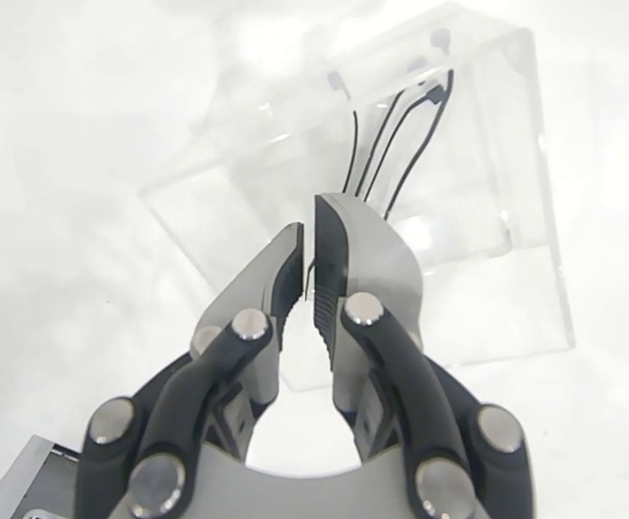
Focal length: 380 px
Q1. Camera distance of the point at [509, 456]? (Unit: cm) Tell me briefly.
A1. Roughly 6.9 centimetres from the viewpoint.

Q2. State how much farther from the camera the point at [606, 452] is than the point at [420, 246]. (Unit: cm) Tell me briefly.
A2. Around 7.9 centimetres, I think.

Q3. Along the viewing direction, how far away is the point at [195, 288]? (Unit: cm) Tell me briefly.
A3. Its depth is about 17.4 centimetres.

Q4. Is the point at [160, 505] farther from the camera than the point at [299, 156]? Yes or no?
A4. no

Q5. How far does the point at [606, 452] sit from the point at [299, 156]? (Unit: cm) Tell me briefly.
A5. About 23.8 centimetres.

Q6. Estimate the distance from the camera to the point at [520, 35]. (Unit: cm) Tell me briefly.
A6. It's 9.9 centimetres away.

